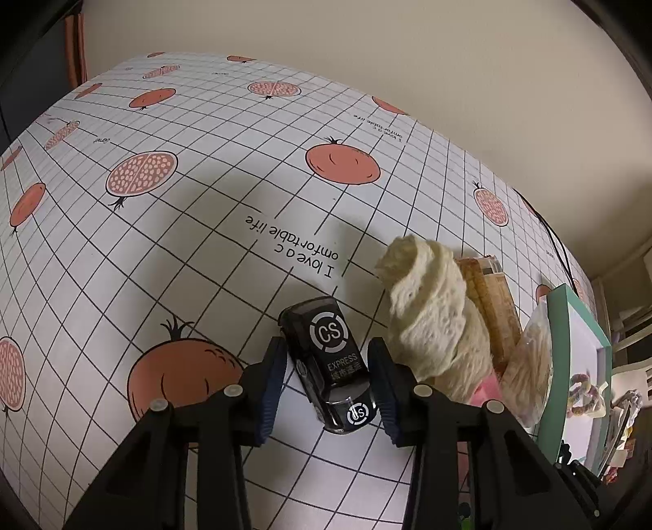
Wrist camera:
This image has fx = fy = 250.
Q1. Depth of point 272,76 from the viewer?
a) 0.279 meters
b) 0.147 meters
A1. a

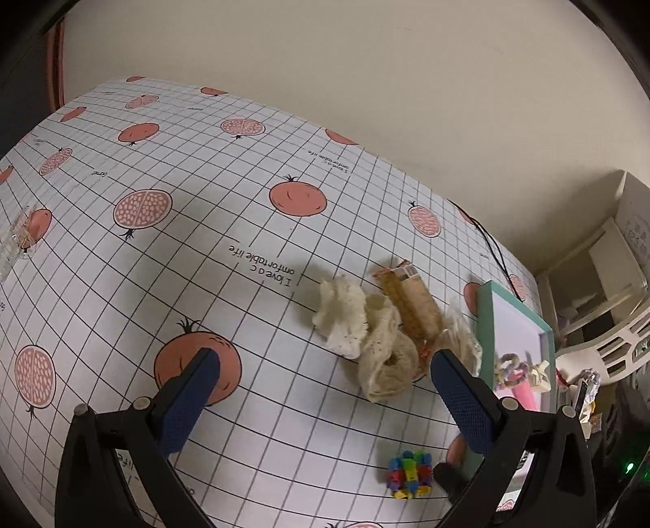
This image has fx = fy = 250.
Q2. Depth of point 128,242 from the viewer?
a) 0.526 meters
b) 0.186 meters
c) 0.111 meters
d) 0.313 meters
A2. b

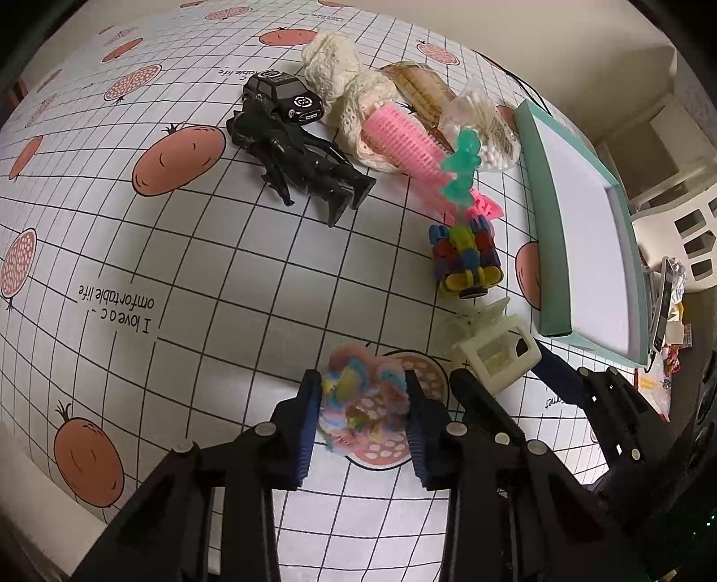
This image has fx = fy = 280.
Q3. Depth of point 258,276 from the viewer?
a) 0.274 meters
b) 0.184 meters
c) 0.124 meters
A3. c

